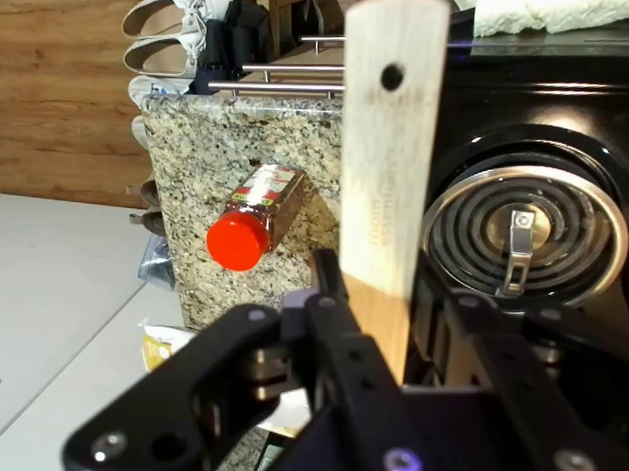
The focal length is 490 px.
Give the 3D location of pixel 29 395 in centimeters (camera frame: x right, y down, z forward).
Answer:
(-59.2, 33.3, 97.5)

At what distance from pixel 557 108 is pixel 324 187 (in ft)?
0.805

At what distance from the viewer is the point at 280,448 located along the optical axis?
30.05 inches

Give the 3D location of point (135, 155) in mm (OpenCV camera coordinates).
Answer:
(-610, -272, 1618)

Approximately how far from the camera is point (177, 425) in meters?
0.084

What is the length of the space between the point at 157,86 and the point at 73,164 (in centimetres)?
94.9

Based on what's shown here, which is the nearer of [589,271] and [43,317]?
[589,271]

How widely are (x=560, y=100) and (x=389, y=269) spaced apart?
33.2 cm

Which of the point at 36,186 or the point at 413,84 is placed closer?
the point at 413,84

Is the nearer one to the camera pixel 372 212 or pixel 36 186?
pixel 372 212

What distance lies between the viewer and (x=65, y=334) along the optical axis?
1.130 metres

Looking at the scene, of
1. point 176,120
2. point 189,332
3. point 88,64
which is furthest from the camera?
point 88,64

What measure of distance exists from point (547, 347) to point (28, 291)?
144.2 centimetres

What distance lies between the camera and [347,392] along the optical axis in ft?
0.287

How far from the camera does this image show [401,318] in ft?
0.521

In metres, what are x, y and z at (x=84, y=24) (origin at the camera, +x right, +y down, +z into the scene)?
(-0.700, -0.644, 1.440)

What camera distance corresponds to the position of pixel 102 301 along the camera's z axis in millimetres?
1235

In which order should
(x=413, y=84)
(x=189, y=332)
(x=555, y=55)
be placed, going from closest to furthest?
(x=413, y=84), (x=555, y=55), (x=189, y=332)

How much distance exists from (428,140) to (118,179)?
1715 mm

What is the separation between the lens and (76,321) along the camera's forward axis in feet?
3.844

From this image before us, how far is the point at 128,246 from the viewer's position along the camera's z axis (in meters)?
1.472

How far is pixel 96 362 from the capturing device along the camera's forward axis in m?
1.048

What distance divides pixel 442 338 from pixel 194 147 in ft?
1.624
